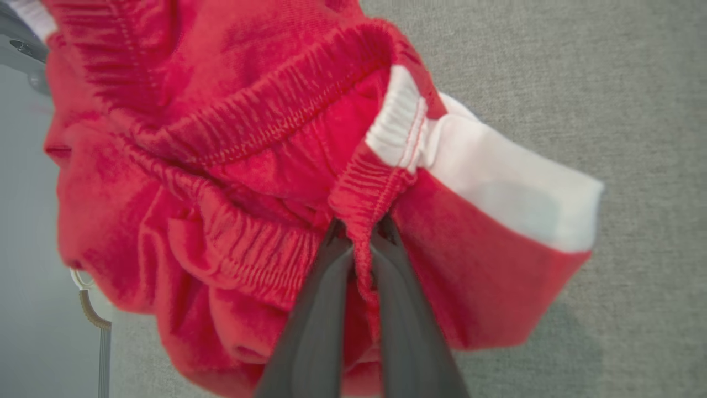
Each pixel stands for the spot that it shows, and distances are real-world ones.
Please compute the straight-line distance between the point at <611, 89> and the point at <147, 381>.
29.1cm.
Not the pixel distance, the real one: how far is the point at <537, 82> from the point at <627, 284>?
8.9cm.
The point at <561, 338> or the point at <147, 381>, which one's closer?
The point at <561, 338>.
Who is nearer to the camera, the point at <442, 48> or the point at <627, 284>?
The point at <627, 284>.
